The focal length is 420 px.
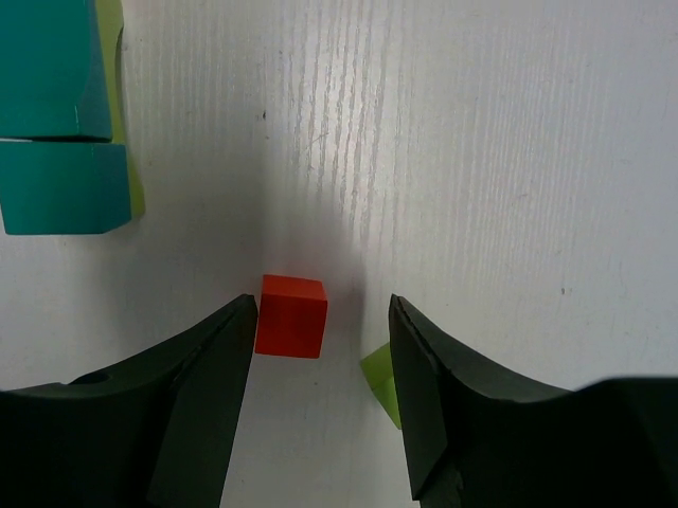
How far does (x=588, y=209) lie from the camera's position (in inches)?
7.47

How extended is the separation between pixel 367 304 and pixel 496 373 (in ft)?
0.342

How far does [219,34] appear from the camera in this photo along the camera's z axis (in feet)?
0.497

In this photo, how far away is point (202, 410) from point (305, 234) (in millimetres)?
93

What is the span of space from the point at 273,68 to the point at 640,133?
164 millimetres

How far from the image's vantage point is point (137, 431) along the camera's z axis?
6.4cm

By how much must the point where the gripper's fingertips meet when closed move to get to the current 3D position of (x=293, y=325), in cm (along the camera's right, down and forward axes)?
(-1.1, 0.8, 0.6)

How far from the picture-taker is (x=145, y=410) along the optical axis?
0.219ft

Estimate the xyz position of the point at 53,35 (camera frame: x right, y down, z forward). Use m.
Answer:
(-0.077, -0.060, 0.110)

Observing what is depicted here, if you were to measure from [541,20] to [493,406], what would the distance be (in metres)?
0.176

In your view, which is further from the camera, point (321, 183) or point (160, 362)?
point (321, 183)

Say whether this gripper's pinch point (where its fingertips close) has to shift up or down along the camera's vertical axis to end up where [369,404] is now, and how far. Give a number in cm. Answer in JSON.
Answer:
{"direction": "down", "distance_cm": 5.2}

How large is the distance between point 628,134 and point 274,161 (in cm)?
15.8

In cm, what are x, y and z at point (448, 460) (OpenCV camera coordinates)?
(1.9, 3.5, 7.2)

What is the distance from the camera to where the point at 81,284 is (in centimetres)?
16.4

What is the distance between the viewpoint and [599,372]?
0.212 m

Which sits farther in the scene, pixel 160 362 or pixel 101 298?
pixel 101 298

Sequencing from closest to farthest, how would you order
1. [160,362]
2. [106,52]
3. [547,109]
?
[160,362] < [106,52] < [547,109]

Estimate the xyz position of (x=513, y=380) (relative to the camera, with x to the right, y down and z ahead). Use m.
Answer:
(0.032, 0.022, 0.077)

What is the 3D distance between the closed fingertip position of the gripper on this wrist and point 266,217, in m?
0.046

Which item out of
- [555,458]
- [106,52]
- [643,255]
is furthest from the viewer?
[643,255]

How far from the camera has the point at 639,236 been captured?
7.75 inches

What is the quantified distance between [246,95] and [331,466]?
0.172 meters

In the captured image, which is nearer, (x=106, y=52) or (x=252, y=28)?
(x=106, y=52)

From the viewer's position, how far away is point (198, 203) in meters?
0.164

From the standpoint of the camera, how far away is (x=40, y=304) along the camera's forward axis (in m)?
0.164

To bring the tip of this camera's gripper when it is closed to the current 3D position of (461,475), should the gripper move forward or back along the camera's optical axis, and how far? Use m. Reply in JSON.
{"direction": "back", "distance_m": 0.081}
